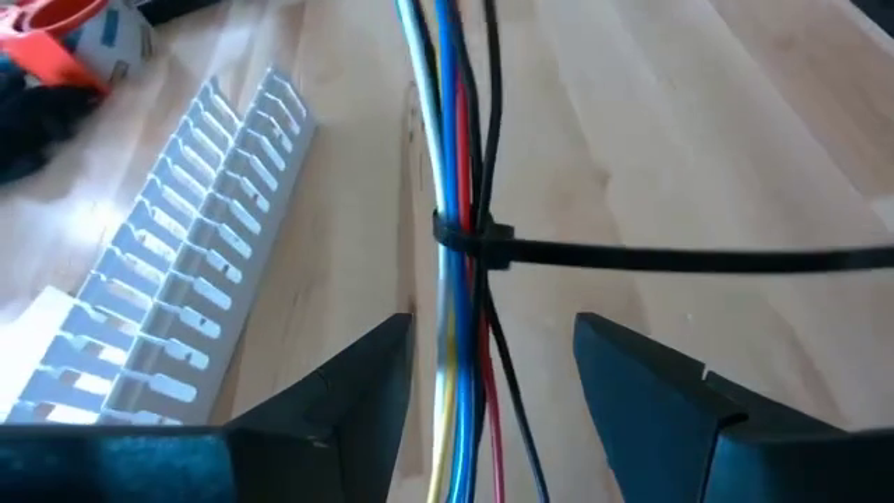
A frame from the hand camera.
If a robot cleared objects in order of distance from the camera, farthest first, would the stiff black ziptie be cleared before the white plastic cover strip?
no
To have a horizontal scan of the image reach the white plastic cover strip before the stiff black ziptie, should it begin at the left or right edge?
left
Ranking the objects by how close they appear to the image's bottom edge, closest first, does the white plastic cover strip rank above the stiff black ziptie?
yes
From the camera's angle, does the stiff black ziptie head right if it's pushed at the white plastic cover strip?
no
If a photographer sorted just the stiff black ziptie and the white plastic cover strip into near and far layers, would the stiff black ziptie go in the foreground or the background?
the foreground
